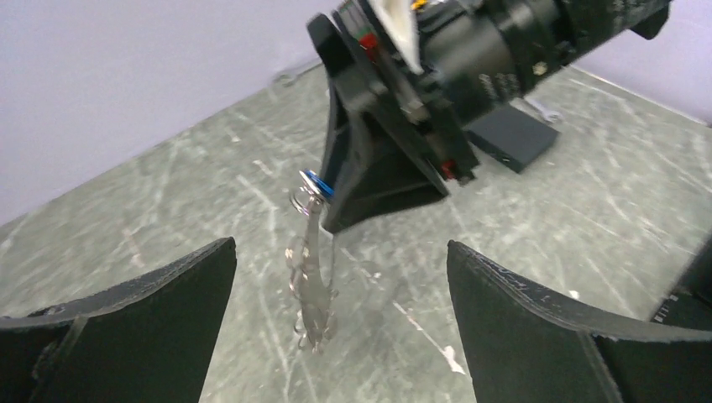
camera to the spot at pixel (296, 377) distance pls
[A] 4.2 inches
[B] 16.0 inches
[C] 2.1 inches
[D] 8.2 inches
B
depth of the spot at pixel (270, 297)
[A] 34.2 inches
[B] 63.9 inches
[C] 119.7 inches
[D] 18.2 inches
D
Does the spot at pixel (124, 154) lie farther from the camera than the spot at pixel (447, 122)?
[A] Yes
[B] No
A
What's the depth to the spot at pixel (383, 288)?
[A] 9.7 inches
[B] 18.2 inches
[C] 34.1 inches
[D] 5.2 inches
B
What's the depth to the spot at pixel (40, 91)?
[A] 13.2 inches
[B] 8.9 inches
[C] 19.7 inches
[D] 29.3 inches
C
